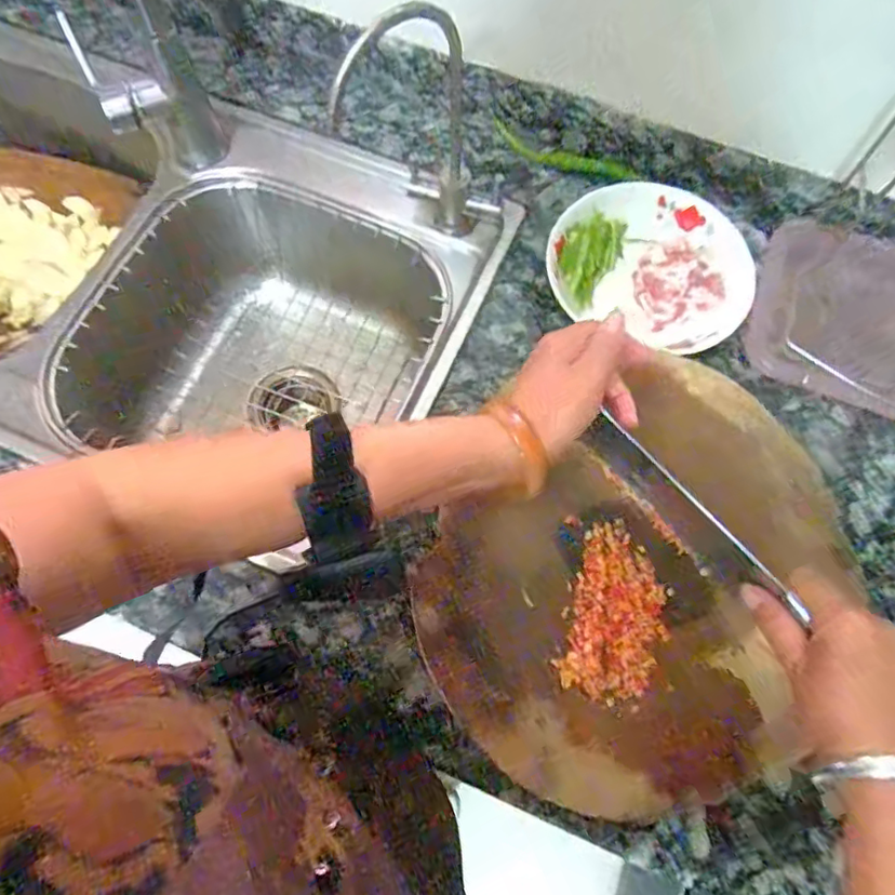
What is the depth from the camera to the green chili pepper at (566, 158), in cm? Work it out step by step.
Edges: (494, 126), (639, 179)
True size across the view ≈ 16.1 cm
Size in pixels = sqrt((639 - 494)^2 + (179 - 126)^2) = 154 px
Focal length ≈ 630 px
Depth = focal length * true size / size in pixels = 630 * 16.1 / 154 = 65.9 cm
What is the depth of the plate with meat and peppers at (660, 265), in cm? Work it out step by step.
Edges: (545, 268), (756, 268)
True size across the view ≈ 20.2 cm
Size in pixels = 756 - 545 = 211 px
Depth = focal length * true size / size in pixels = 630 * 20.2 / 211 = 60.3 cm
